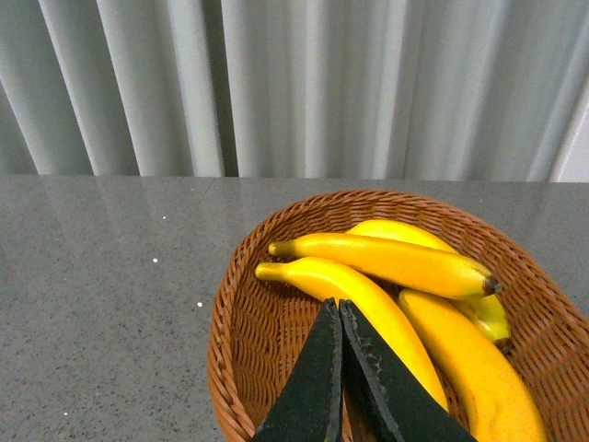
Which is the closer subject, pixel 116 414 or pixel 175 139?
pixel 116 414

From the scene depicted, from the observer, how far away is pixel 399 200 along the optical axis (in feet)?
1.299

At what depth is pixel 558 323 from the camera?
254mm

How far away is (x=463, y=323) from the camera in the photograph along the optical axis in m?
0.266

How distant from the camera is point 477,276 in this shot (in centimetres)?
24.6

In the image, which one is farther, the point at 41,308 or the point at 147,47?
the point at 147,47

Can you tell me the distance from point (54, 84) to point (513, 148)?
2.449 ft

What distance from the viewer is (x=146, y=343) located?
31.3 centimetres

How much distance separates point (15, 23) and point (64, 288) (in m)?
0.422

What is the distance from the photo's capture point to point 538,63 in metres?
0.524

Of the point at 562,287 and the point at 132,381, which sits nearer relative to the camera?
the point at 132,381

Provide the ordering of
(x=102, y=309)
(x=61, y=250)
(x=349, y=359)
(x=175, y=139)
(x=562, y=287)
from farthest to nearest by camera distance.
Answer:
1. (x=175, y=139)
2. (x=61, y=250)
3. (x=562, y=287)
4. (x=102, y=309)
5. (x=349, y=359)

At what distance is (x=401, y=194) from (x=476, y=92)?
26.9cm

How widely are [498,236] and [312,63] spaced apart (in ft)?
1.157

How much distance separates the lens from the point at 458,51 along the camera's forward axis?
0.529 m

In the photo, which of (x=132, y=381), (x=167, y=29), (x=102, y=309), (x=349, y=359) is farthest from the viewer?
(x=167, y=29)

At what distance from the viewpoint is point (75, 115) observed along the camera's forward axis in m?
0.612

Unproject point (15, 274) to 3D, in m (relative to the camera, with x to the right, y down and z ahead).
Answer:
(-0.305, 0.054, 0.395)

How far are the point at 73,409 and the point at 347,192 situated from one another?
31.3 centimetres

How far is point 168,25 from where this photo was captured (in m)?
0.540

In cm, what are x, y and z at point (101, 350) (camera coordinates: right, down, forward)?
(-16.4, 10.6, 30.7)

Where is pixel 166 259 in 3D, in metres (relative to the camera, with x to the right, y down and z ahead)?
(-0.148, 0.039, 0.418)

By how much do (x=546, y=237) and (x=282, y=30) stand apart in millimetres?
458
